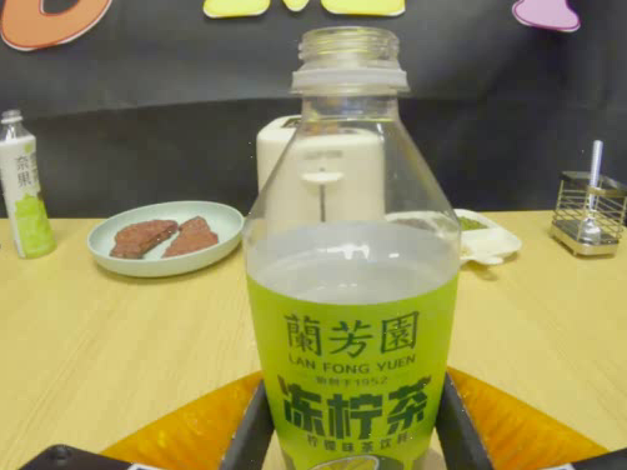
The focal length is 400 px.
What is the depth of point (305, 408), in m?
0.099
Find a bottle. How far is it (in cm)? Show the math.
Pixel: (351, 230)
Opposite edges: (247, 272), (456, 279)
Span in pixels = √((456 - 247)² + (279 - 272)²) = 209 px
Actual span ≈ 5.3 cm
Distance from the camera = focal length · actual span / span in pixels = 400 · 5.3 / 209 = 10.1 cm
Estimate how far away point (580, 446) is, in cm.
7.5
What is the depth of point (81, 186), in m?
0.609
